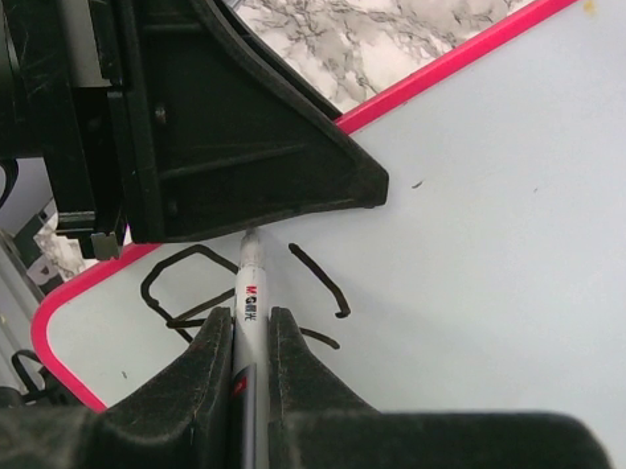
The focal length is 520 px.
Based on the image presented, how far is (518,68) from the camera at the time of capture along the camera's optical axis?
16.9cm

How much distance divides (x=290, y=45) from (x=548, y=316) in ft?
1.254

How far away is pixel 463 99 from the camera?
0.561 ft

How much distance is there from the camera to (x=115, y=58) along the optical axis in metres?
0.116

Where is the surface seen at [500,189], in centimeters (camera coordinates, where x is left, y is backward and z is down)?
(-6.5, -18.5, -1.5)

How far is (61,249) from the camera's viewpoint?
0.507 meters

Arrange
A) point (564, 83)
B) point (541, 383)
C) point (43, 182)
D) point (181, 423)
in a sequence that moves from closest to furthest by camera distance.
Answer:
point (181, 423)
point (564, 83)
point (541, 383)
point (43, 182)

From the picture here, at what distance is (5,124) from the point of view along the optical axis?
0.126 meters

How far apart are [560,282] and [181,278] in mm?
144

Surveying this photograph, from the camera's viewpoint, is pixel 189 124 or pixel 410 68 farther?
pixel 410 68

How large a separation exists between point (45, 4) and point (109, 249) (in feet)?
0.196

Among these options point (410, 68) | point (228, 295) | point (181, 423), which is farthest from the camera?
point (410, 68)

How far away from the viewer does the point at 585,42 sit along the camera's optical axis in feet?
0.549

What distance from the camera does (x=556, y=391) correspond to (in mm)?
230

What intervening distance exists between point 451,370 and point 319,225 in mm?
88

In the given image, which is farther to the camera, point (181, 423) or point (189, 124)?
point (189, 124)

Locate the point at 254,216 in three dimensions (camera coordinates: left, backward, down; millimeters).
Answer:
(18, -162, -6)

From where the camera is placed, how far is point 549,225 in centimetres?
19.3

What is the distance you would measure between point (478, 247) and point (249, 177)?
3.55 inches

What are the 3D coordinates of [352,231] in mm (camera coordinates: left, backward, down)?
(-14, -186, -1)

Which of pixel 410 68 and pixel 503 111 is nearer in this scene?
pixel 503 111

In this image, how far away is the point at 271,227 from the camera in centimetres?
18.2

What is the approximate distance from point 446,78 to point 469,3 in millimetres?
337
